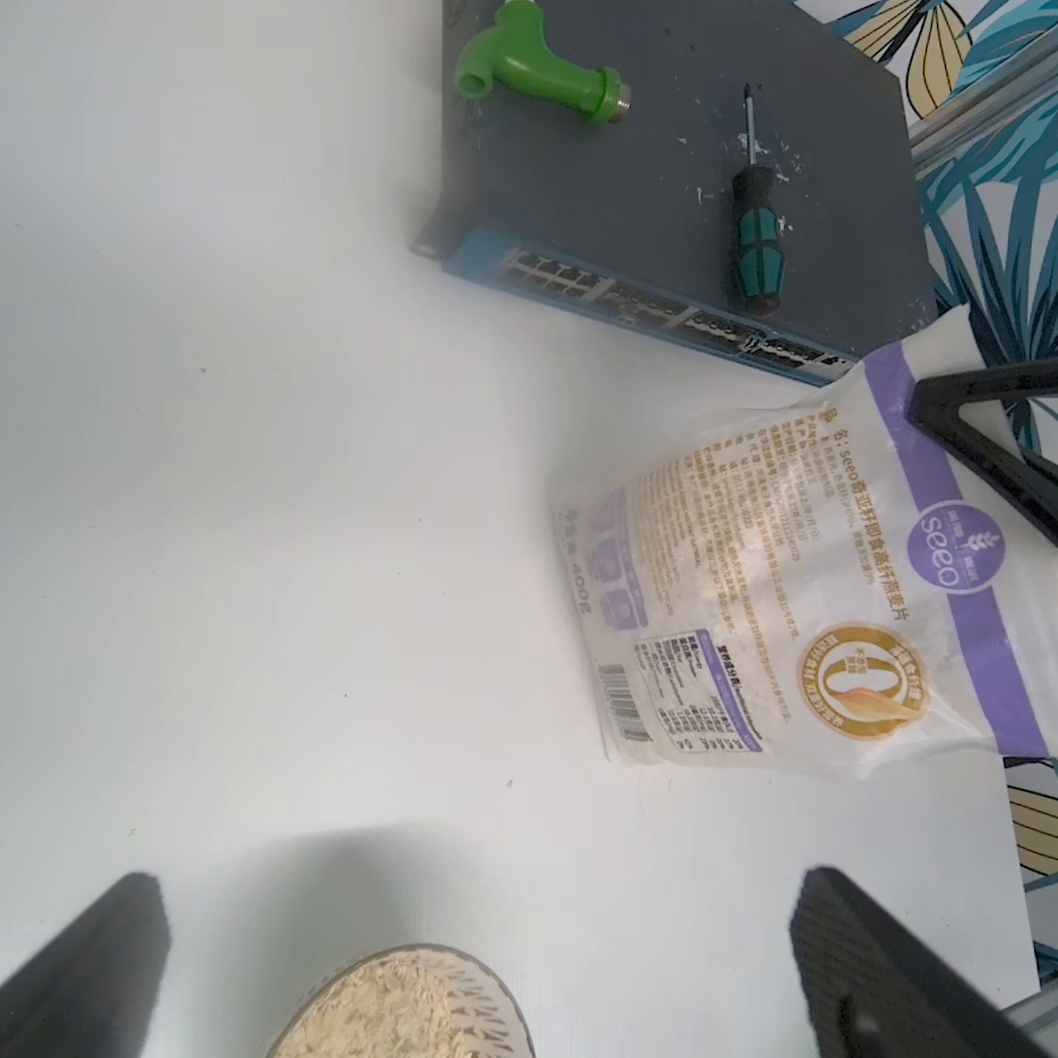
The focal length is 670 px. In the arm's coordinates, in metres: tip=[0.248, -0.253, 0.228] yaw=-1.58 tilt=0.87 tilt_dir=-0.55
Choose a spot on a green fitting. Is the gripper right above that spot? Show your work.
Green fitting: pixel (509, 54)
Where the gripper would land: (202, 765)
Error right in the picture ~ 0.108 m
Error up in the picture ~ 0.329 m
Picture right, in the arm's axes = (cos(yaw), sin(yaw)) = (cos(-1.58), sin(-1.58)) = (-0.009, -1.000)
Picture up, in the arm's axes = (-sin(yaw), cos(yaw)) = (1.000, -0.009)
Move = error right * picture right + error up * picture up = 0.108 * (-0.009, -1.000) + 0.329 * (1.000, -0.009) = (0.328, -0.111) m
Target = tip + move = (0.248, -0.253) + (0.328, -0.111) = (0.576, -0.364) m
Length of the move = sqrt(0.328**2 + (-0.111)**2) = 0.346 m
Lined up (within 0.02 m)? 0.346 >= 0.02, so no
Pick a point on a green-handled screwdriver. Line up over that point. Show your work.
Green-handled screwdriver: pixel (762, 258)
Where the gripper would land: (202, 765)
Error right in the picture ~ 0.287 m
Error up in the picture ~ 0.271 m
Picture right, in the arm's axes = (cos(yaw), sin(yaw)) = (cos(-1.58), sin(-1.58)) = (-0.009, -1.000)
Picture up, in the arm's axes = (-sin(yaw), cos(yaw)) = (1.000, -0.009)
Move = error right * picture right + error up * picture up = 0.287 * (-0.009, -1.000) + 0.271 * (1.000, -0.009) = (0.268, -0.289) m
Target = tip + move = (0.248, -0.253) + (0.268, -0.289) = (0.516, -0.542) m
Length of the move = sqrt(0.268**2 + (-0.289)**2) = 0.394 m
Lined up already (within 0.02 m)? 0.394 >= 0.02, so no
